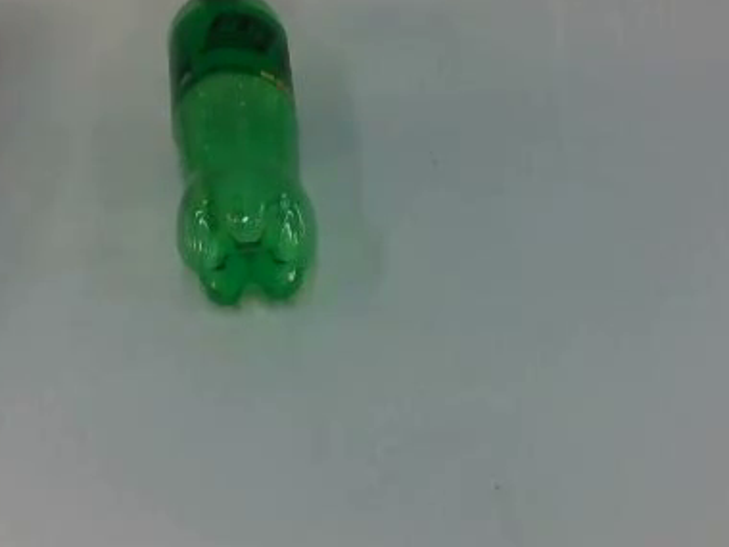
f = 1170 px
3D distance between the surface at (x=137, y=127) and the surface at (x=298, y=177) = 0.12 m
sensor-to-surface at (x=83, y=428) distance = 0.48 m
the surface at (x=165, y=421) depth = 0.48 m
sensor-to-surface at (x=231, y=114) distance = 0.53 m
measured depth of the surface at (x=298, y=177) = 0.53 m
